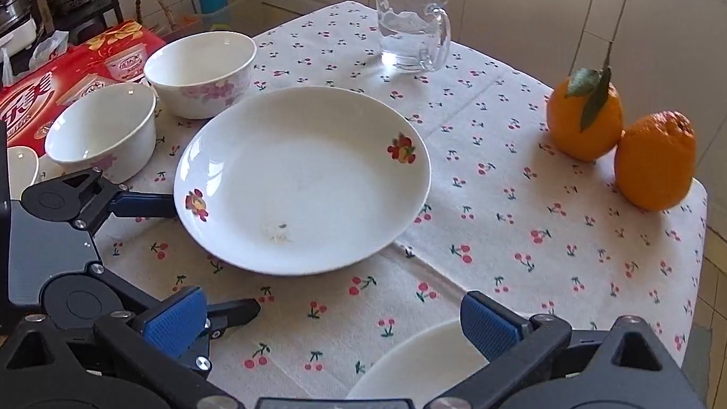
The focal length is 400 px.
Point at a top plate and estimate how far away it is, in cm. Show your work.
Pixel: (299, 179)
Endpoints: (176, 207), (427, 154)
Size in pixels = sqrt((427 - 176)^2 + (207 - 154)^2) = 257 px
True size: about 18.0 cm
Distance from the camera = focal length * true size / size in pixels = 400 * 18.0 / 257 = 28.0 cm
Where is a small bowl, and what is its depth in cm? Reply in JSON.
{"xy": [108, 129], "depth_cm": 33.1}
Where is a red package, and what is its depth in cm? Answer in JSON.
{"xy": [28, 105], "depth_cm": 47.5}
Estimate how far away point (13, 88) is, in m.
0.508
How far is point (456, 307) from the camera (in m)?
0.237
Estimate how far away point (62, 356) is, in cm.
6.2
